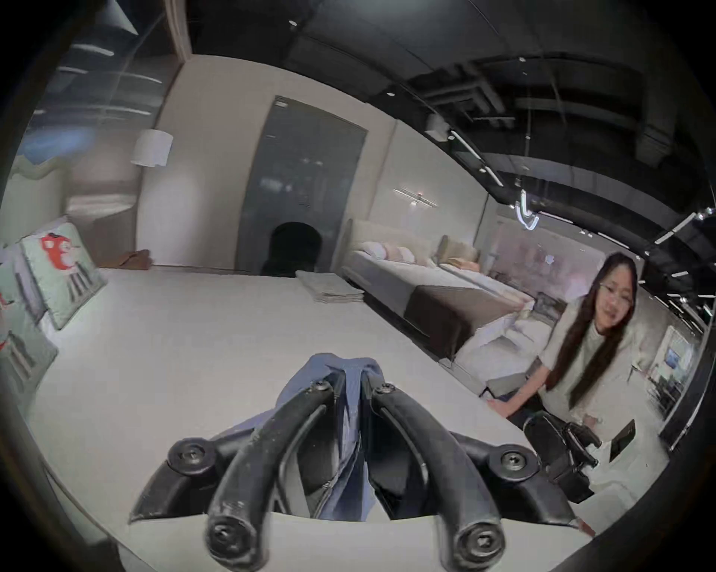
Give the depth of pixel (424,235) relative to the camera. Answer: 4.03 m
What's the distance to pixel (300,117) from the camera position? Answer: 2.08 m
Tell me how far into the scene pixel (536,233) sits, measured from the camera. Answer: 4.36 m
